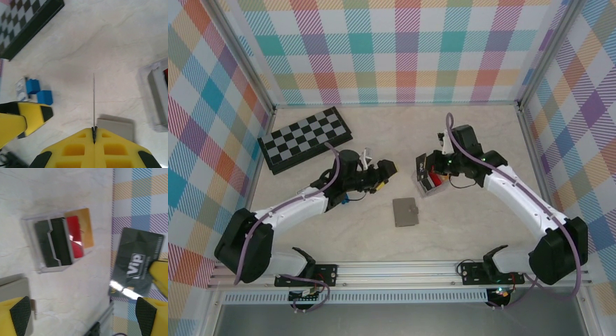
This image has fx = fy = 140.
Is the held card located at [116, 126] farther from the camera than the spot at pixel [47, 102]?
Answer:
no
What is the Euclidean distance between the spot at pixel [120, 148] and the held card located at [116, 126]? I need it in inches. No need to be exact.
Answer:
about 8 inches
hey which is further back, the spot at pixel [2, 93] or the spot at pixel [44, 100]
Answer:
the spot at pixel [2, 93]
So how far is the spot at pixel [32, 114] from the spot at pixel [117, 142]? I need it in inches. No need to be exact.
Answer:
about 7 inches
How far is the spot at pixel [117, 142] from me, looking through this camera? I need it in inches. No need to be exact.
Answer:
about 3 inches
